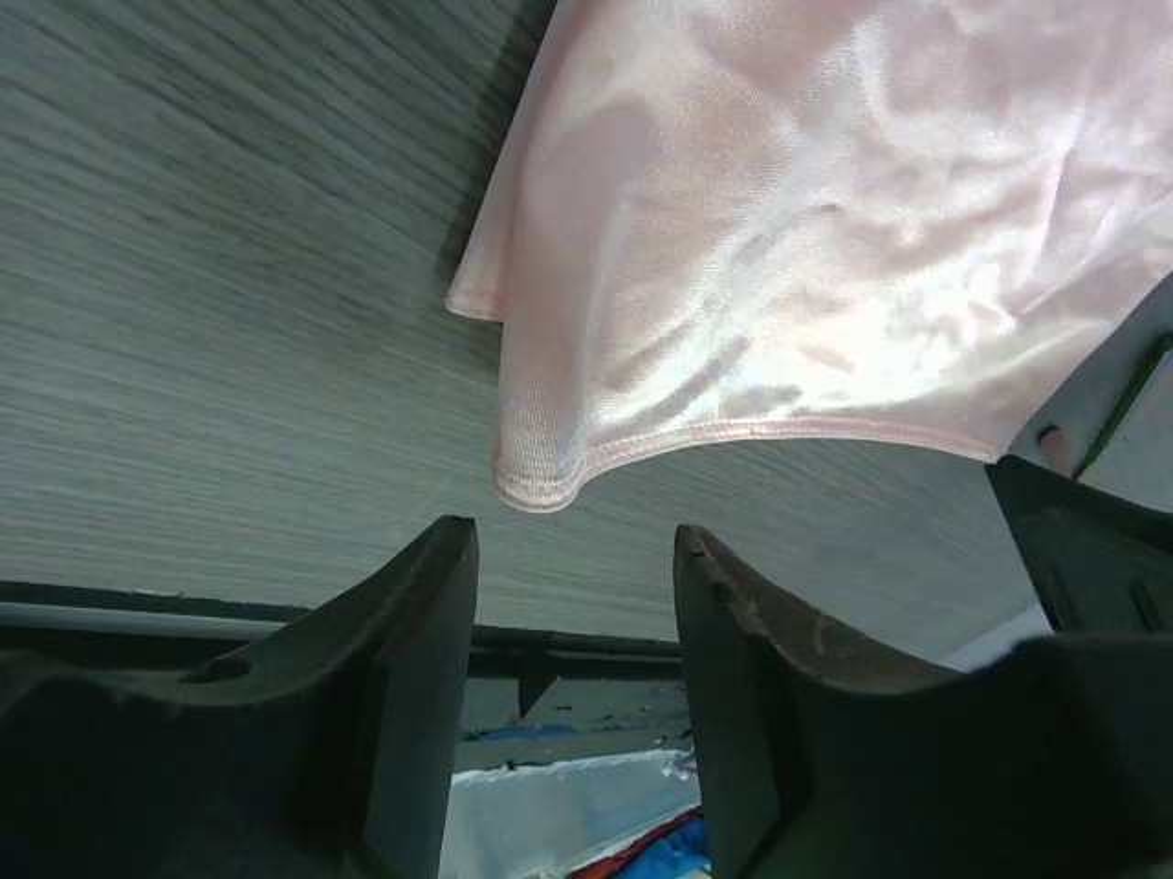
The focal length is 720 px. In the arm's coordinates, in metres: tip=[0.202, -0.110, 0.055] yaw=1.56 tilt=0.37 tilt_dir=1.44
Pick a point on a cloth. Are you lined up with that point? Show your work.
Cloth: at (772, 218)
Spot straight below the gripper: (552, 486)
Error right in the picture ≈ 0.066 m
Error up in the picture ≈ 0.030 m
Picture right, in the arm's axes = (cos(yaw), sin(yaw)) = (cos(1.56), sin(1.56)) = (0.011, 1.000)
Picture up, in the arm's axes = (-sin(yaw), cos(yaw)) = (-1.000, 0.011)
Move = error right * picture right + error up * picture up = 0.066 * (0.011, 1.000) + 0.030 * (-1.000, 0.011) = (-0.029, 0.066) m
Goal = tip + move = (0.202, -0.110) + (-0.029, 0.066) = (0.173, -0.044) m
Distance to move = sqrt((-0.029)^2 + 0.066^2) = 0.072 m
Lined up (within 0.02 m)? 0.072 >= 0.02, so no
